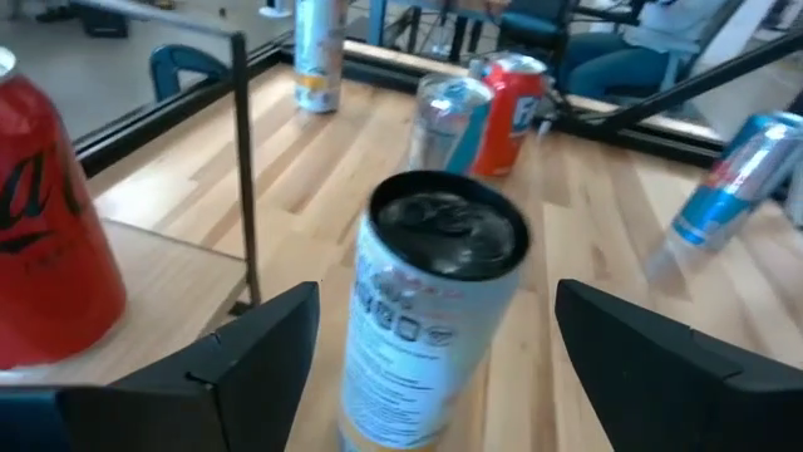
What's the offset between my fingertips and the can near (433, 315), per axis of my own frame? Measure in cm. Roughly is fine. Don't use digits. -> Left: zero centimetres, then down: one centimetre, then forward: one centimetre
